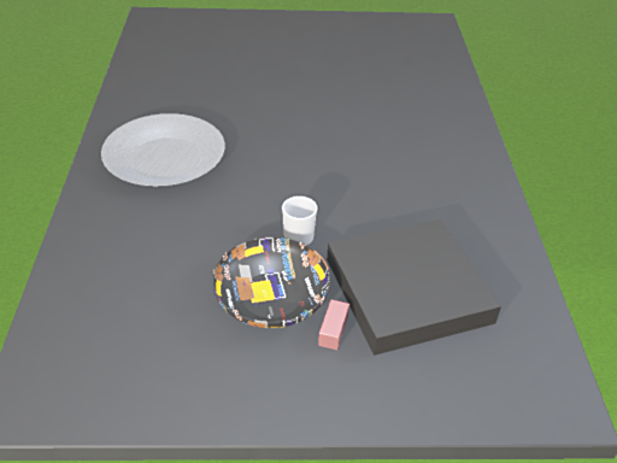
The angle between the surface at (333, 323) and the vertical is 90°.
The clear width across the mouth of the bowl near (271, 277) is 0.15 m.
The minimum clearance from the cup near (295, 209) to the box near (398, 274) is 0.04 m.
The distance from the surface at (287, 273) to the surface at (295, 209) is 0.10 m.
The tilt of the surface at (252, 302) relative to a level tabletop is 0°.
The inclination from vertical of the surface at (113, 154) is 60°.
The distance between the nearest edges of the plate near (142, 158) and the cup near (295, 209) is 0.16 m.
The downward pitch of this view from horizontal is 43°.
